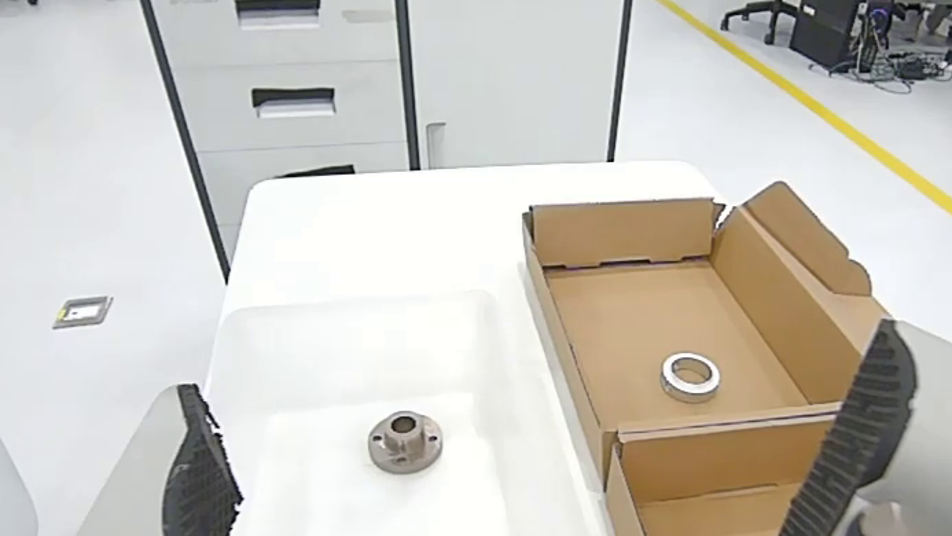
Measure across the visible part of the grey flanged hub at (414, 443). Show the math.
Actual size: about 5.5 cm
Opposite edges: (368, 443), (443, 443)
Size in pixels = 443 - 368 = 75 px
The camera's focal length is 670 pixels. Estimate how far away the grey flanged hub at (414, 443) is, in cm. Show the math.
Depth = focal length * actual size / size in pixels = 670 * 5.5 / 75 = 49.1 cm
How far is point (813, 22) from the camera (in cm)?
359.6
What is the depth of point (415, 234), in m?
0.75
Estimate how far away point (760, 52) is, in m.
3.73
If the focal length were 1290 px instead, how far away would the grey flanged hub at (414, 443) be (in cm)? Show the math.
Depth = focal length * actual size / size in pixels = 1290 * 5.5 / 75 = 94.6 cm
